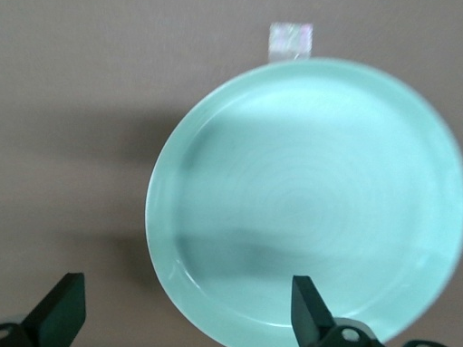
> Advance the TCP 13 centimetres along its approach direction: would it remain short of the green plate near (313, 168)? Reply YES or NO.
NO
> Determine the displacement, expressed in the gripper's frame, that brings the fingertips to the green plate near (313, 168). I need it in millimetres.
right by 72, up by 47, forward by 52
